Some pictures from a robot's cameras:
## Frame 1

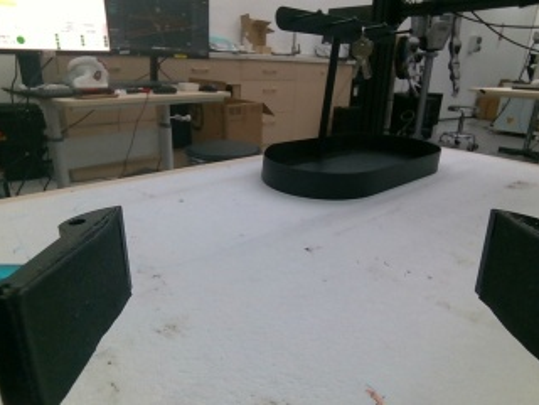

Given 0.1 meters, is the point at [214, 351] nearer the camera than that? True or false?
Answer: false
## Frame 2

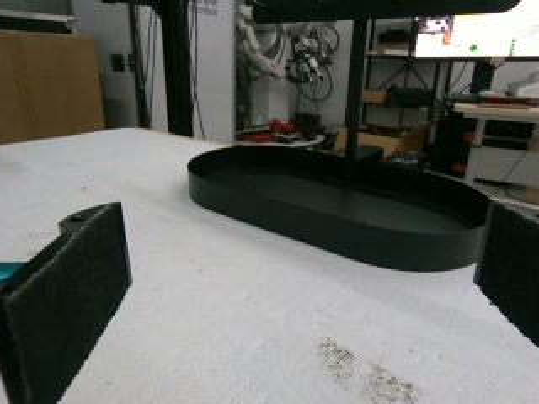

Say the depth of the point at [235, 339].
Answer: about 0.189 meters
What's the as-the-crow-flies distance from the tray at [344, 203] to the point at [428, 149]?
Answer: about 2.701 meters
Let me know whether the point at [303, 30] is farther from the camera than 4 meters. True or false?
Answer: false
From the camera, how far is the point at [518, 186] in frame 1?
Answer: about 0.469 meters
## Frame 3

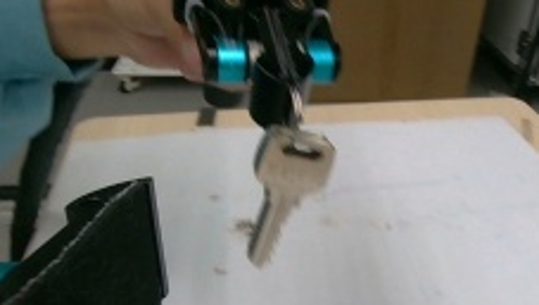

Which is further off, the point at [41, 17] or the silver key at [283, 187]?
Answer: the point at [41, 17]
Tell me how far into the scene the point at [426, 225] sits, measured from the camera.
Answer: about 0.451 meters
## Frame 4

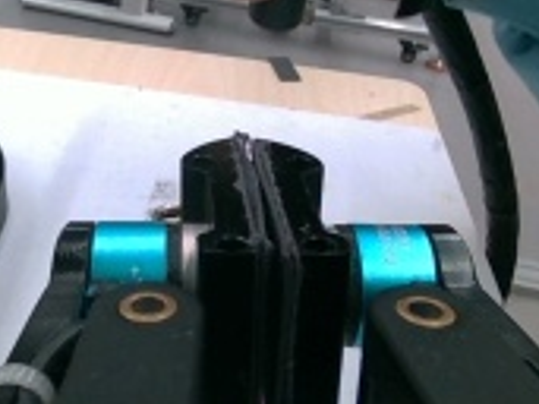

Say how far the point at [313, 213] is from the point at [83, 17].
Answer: about 2.184 meters
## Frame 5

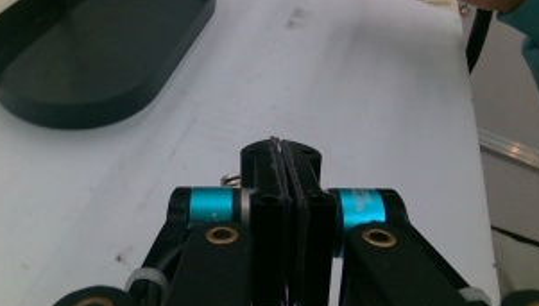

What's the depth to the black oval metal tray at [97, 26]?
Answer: about 0.390 meters
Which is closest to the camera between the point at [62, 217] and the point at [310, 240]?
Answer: the point at [310, 240]
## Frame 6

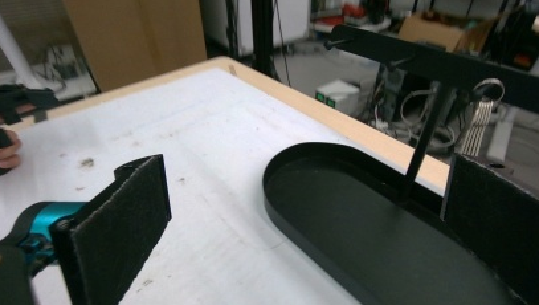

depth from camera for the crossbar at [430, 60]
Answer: about 0.243 meters
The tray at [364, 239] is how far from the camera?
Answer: about 0.321 meters
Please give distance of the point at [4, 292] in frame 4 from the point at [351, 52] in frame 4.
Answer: about 1.965 meters
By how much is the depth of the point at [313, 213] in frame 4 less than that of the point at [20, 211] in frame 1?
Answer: 0.241 meters
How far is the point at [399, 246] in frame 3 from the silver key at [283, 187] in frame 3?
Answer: about 0.292 meters
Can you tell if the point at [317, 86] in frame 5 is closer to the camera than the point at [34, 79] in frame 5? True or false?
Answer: false
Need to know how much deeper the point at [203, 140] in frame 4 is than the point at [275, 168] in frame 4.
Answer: about 0.412 meters
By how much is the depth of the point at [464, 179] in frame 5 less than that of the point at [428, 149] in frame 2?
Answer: 2.427 meters
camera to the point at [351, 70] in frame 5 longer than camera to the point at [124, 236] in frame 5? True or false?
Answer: true
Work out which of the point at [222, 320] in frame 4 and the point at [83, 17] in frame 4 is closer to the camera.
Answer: the point at [222, 320] in frame 4
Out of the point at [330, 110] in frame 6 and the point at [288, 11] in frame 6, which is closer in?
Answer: the point at [330, 110] in frame 6
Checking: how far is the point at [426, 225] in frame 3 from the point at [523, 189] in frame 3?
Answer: about 0.129 meters
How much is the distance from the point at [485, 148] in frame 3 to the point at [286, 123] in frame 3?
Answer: about 0.460 meters
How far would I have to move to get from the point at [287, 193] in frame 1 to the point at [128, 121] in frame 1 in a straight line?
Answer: about 1.798 meters
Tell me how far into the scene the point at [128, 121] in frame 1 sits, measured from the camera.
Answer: about 1.969 meters
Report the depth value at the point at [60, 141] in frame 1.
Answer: about 1.617 meters
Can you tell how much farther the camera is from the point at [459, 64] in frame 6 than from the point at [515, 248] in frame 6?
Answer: about 0.162 meters
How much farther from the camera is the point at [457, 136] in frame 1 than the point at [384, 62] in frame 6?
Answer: 3.573 meters
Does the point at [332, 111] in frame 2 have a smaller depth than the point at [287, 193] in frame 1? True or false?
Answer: false
